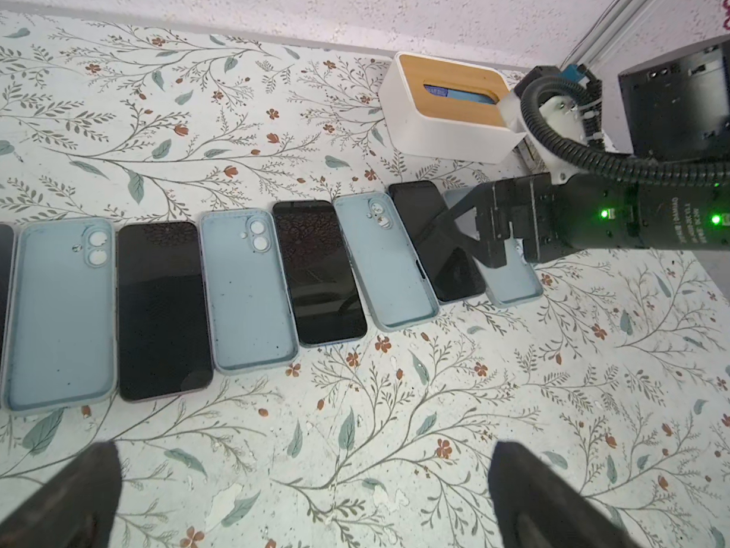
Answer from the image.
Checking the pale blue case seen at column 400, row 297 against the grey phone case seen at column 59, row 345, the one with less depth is the grey phone case.
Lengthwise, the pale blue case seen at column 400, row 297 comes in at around 6 inches.
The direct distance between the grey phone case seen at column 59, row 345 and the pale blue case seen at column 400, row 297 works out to 12 inches.
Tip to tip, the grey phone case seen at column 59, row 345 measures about 6 inches.
